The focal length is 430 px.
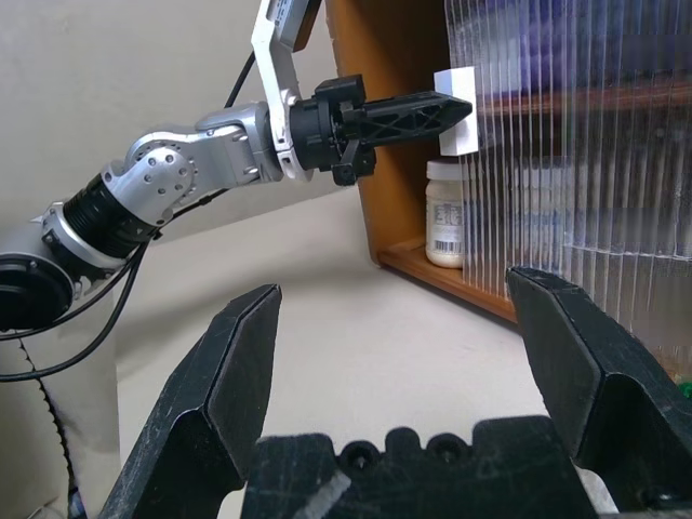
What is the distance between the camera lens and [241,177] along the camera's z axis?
311 mm

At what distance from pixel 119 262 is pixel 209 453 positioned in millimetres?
298

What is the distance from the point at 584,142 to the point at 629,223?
2.04 inches

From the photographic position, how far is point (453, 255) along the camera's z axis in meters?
0.373

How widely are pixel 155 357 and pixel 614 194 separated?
1.098 ft

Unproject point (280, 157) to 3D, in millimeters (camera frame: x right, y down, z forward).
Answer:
(-42, -71, 294)

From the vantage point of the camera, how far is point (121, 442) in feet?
0.781

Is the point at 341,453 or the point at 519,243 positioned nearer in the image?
the point at 341,453

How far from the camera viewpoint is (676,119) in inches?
7.92

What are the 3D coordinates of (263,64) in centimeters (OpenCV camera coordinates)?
(-5.4, -13.5, 29.2)

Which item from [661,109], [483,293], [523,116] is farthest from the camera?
[483,293]

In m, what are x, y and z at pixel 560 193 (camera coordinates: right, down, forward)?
(0.135, -0.041, 0.258)

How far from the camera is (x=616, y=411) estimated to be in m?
0.066

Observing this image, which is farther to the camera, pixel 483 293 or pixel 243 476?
pixel 483 293

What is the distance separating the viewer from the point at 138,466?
59 millimetres

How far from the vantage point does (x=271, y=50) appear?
0.289m

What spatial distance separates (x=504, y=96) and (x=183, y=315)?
1.082ft

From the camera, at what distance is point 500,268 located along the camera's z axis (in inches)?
12.39

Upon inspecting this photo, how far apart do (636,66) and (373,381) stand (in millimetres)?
228

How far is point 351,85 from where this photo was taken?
0.929 ft

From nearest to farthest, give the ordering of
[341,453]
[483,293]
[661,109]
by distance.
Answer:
1. [341,453]
2. [661,109]
3. [483,293]

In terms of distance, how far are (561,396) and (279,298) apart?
0.068 m
